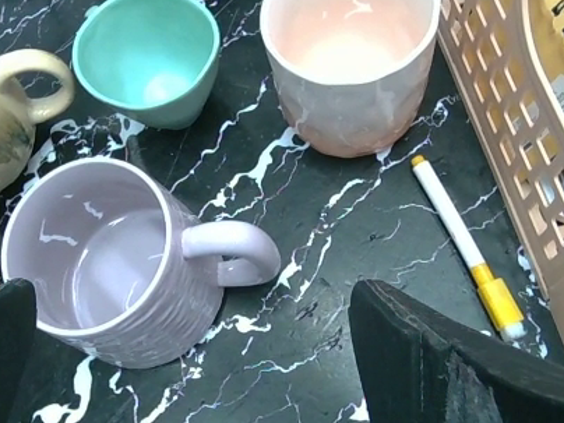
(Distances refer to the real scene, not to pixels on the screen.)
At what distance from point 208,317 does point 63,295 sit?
0.288 ft

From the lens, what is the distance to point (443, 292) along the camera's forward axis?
0.310 metres

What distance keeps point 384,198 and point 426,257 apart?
0.139 ft

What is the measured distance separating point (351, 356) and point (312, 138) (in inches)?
5.00

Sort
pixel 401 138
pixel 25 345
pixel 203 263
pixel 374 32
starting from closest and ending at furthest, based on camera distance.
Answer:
1. pixel 25 345
2. pixel 203 263
3. pixel 374 32
4. pixel 401 138

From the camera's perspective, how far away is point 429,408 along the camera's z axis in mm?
101

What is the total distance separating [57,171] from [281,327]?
0.149m

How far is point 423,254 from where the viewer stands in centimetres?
31.9

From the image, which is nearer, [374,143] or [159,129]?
[374,143]

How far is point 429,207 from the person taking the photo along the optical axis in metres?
0.329

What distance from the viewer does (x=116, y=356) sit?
0.280m

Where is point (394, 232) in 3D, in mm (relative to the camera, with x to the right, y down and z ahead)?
(64, 12, 326)

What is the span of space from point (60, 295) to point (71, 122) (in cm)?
14.2

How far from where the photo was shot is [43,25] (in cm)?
42.5

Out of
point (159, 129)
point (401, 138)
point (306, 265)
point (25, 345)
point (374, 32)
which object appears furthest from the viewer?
point (159, 129)

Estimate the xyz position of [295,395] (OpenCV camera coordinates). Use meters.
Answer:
(0.007, 0.101, 0.299)

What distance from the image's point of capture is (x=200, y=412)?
11.88 inches

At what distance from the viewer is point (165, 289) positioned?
0.250 meters

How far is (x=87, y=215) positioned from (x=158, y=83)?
118 mm

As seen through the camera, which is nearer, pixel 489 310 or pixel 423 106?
pixel 489 310

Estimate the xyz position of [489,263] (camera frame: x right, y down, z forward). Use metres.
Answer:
(0.113, 0.029, 0.313)

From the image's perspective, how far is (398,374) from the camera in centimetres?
11.6

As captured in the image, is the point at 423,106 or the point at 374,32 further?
the point at 423,106
